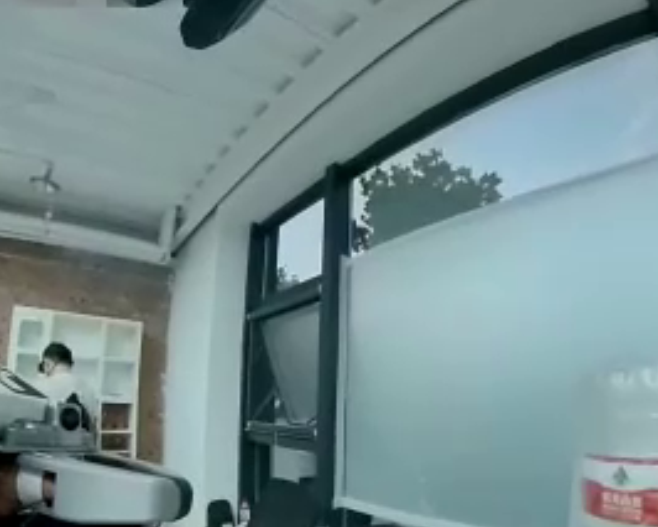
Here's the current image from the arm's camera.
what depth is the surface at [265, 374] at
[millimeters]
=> ~2359 mm
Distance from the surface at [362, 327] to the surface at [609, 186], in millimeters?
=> ~1186 mm
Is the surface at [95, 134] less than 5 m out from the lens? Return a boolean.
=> true
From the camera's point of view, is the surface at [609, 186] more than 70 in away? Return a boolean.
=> false
